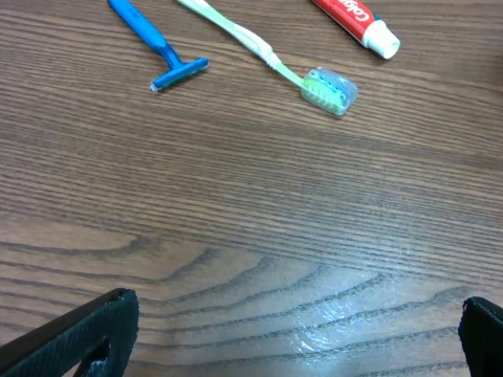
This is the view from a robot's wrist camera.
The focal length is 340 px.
Prompt: For the tool to point directly at the toothbrush at pixel (328, 89), does it move up or down in the camera picture?
Response: Up

Prompt: For the tool to point directly at the toothpaste tube, does it move up or down in the camera picture?
Response: Up

Prompt: For the tool to point directly at the blue razor, does it move up or down in the camera picture?
Response: Up

Prompt: How far sideways must you move the gripper to be aligned with the toothbrush at pixel (328, 89)?
Response: Right 2.1 cm

Prompt: So how far away from us is the toothpaste tube in this picture?
Response: 25.5 cm

Prompt: How far does the hand have to reach forward to get level with the blue razor?
Response: 17.0 cm

Prompt: Would moving the gripper 8 cm in its pointing direction leave it still before the toothbrush at pixel (328, 89)? Answer yes or no.
Response: Yes

